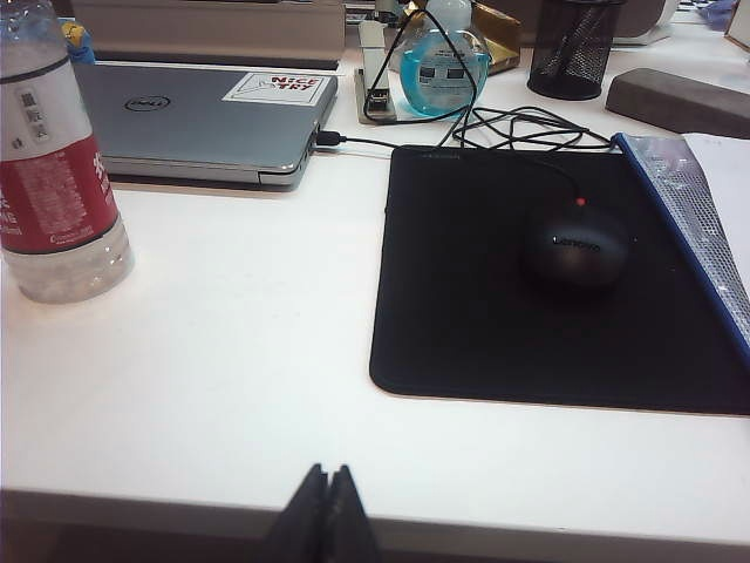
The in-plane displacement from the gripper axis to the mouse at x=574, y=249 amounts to 11cm to the right and 6cm down.
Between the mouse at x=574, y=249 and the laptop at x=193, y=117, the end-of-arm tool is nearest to the mouse.
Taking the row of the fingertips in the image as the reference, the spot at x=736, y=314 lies above it.
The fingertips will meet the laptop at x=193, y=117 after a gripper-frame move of 17cm to the left, 4cm down and 41cm forward.
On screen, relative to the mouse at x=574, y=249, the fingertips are lower.
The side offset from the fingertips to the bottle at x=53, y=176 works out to 16cm to the left.
